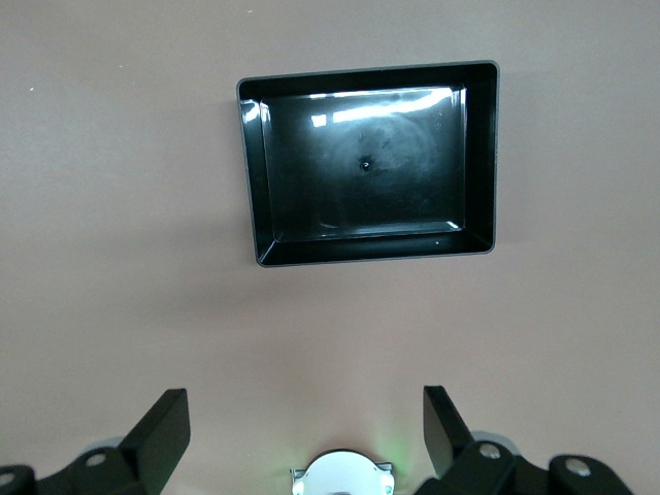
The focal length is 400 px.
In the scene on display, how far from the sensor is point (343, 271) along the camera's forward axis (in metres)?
0.651

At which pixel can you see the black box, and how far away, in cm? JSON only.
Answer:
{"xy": [481, 155], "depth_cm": 56.0}

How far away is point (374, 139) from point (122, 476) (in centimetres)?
56.3

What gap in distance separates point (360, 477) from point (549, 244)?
1.660ft

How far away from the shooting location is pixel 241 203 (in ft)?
2.060

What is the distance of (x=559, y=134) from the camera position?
0.591 meters

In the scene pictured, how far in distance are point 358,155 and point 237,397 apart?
46.9cm

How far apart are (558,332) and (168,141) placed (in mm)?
703

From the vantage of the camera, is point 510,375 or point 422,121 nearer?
point 422,121

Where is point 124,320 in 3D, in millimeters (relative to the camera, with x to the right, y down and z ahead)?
(-356, 122, 678)

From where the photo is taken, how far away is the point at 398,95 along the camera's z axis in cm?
58.5

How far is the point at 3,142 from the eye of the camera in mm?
609

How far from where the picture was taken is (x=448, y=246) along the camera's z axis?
0.581 metres

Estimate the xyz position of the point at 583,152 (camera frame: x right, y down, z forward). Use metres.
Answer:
(0.378, -0.146, 0.596)

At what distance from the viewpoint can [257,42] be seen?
0.570 metres

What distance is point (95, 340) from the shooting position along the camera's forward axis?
688 millimetres

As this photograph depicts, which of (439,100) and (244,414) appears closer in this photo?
(439,100)

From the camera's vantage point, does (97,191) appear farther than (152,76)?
Yes
